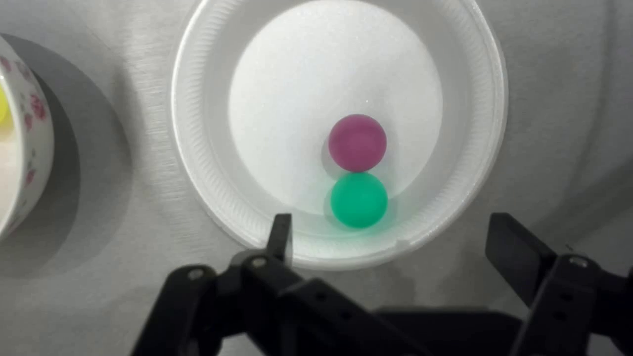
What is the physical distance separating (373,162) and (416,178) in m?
0.06

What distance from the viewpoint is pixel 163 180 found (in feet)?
0.90

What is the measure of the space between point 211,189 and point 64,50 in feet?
0.47

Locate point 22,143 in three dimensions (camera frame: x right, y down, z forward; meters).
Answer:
(-0.157, -0.019, 0.193)

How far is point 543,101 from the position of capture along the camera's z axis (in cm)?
26.3

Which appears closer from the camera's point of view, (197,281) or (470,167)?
(197,281)

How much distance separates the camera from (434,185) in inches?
10.43

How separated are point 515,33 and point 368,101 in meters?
0.11

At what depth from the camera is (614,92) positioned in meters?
0.26

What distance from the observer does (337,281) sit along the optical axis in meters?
0.29

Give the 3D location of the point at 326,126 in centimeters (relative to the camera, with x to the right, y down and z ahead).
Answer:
(0.7, -3.8, 26.6)

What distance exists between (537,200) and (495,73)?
0.361ft

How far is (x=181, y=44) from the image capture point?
23.8 cm

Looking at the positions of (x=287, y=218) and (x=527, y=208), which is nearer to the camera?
(x=287, y=218)

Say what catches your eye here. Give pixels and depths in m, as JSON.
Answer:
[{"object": "bowl", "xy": [39, 149], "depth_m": 0.211}, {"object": "green ball", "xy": [359, 200], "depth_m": 0.243}, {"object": "purple ball", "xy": [358, 143], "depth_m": 0.227}]

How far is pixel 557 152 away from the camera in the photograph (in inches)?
10.66

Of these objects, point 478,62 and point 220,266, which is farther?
point 220,266

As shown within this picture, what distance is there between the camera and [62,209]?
27.8 centimetres
